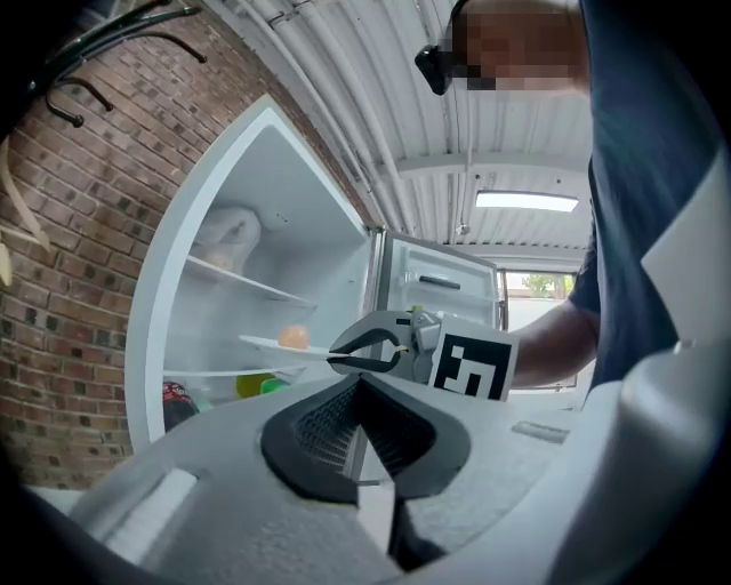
Ranking pixel x=479, y=259 and pixel x=223, y=358 by depth, the farther comes out as pixel x=479, y=259.
Taking depth into account, pixel x=422, y=345 and pixel x=452, y=208 are 267.3 centimetres apart.
A straight line from pixel x=455, y=295 to pixel x=223, y=358 would be 80.5 centimetres long.
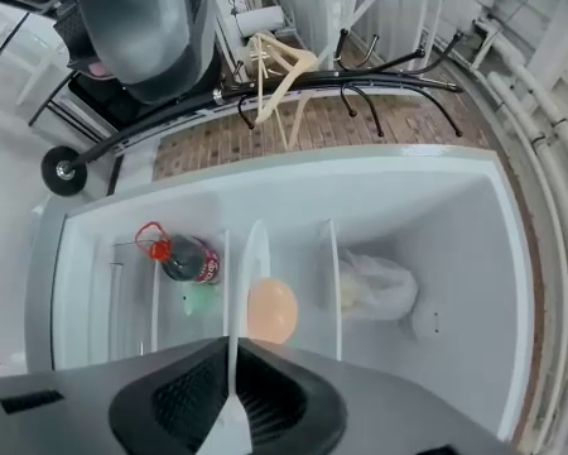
Ranking the egg located at x=270, y=311 and the pale bag located at x=379, y=286 by depth, the farther comes out as the pale bag.
Taking depth into account, the pale bag located at x=379, y=286 and the egg located at x=270, y=311 are 36.1 centimetres apart.
A straight line from pixel x=168, y=167 to pixel x=94, y=298 would be 91.6 centimetres long.
